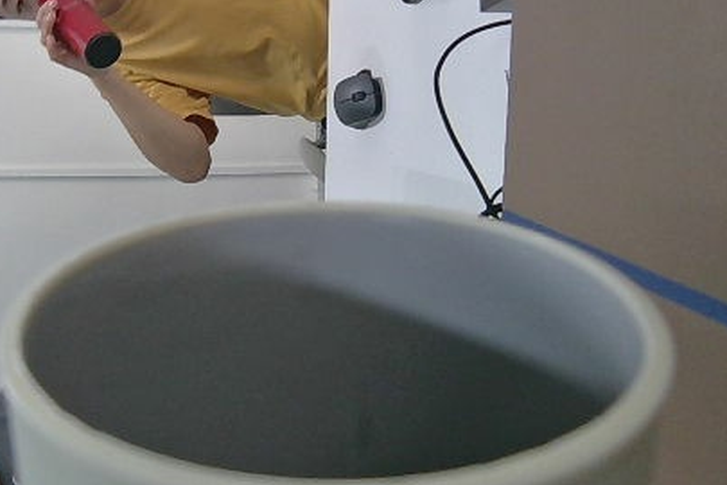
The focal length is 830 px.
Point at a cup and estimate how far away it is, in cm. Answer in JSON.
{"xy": [304, 392], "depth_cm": 14.3}
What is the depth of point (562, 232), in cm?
47.8
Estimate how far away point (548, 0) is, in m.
0.489
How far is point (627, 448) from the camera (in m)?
0.093
